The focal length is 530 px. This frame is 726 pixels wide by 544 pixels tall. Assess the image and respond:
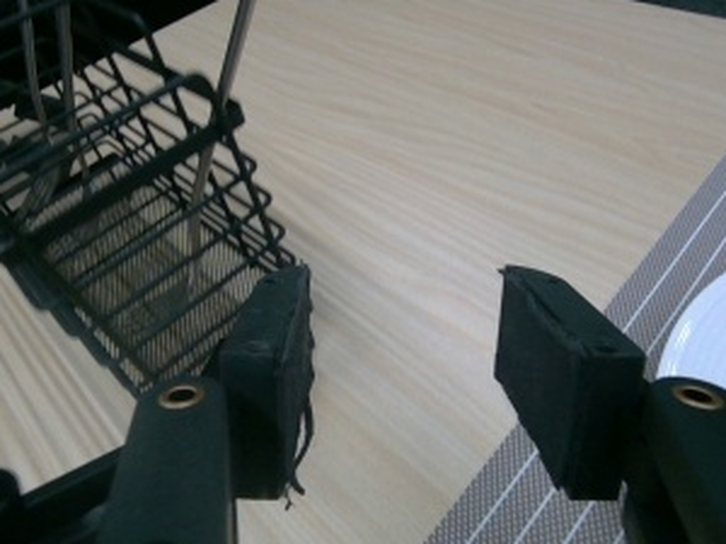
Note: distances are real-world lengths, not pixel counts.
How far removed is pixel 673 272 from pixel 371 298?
0.148 meters

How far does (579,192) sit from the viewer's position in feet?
0.983

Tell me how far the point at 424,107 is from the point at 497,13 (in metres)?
0.150

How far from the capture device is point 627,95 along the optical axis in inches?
13.85

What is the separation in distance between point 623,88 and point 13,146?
1.346ft

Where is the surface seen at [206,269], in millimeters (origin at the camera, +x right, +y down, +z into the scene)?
(-88, -1, 295)

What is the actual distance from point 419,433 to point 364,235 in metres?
0.122

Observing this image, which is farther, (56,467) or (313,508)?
(56,467)

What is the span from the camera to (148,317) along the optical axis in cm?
27.7

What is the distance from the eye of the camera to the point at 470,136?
1.136ft

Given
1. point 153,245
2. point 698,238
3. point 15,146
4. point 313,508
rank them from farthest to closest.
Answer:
point 15,146 → point 153,245 → point 698,238 → point 313,508

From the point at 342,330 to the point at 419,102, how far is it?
0.656ft

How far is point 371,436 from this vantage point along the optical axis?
8.80 inches

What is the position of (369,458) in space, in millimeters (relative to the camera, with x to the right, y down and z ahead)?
(3, 77, 218)

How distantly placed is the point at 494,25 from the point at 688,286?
0.290m

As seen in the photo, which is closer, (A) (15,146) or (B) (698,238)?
(B) (698,238)

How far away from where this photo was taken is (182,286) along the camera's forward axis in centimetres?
28.9

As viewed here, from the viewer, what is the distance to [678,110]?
0.335 meters

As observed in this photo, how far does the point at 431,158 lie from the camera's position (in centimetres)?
33.7

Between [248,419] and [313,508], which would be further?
[313,508]

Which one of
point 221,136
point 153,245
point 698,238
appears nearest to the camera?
point 221,136

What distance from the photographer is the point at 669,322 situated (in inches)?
9.36

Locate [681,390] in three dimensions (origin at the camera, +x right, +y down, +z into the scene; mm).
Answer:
(42, 16, 69)
